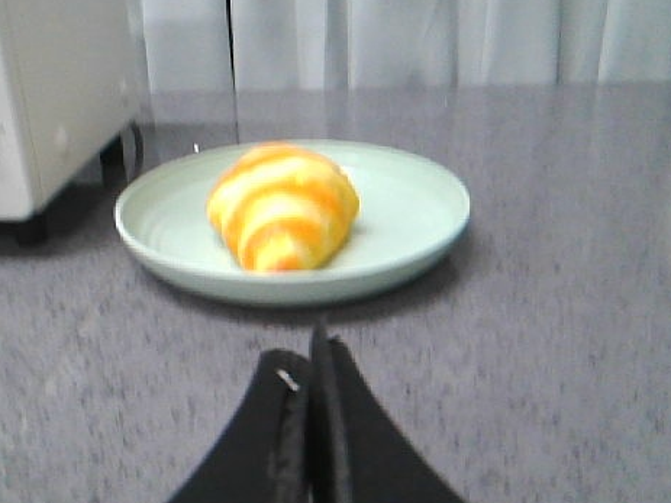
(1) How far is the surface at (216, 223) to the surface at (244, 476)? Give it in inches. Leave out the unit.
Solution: 12
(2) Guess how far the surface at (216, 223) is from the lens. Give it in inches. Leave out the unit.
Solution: 15
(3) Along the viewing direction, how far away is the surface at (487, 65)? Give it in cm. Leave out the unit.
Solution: 74
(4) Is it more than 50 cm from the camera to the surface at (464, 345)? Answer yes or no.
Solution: No
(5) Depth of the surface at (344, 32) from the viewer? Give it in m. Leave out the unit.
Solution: 0.73
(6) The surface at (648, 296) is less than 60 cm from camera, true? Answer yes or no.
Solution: Yes
